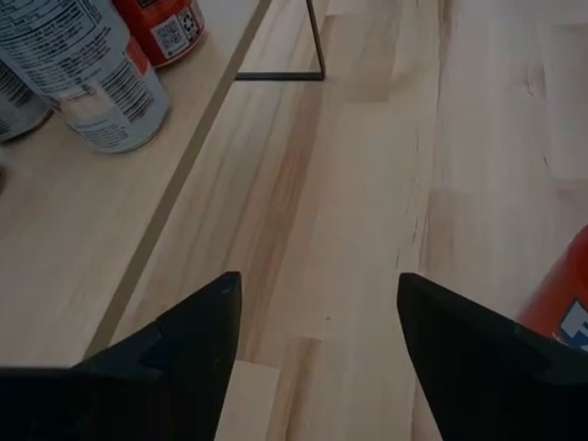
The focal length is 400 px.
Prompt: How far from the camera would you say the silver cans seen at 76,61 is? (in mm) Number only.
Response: 176

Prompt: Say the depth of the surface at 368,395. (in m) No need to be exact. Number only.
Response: 0.27

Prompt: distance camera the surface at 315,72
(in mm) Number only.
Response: 443

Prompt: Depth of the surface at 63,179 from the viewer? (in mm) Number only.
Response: 222

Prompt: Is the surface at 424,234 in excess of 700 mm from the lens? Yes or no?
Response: no

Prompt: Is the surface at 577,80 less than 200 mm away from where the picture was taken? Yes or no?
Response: no

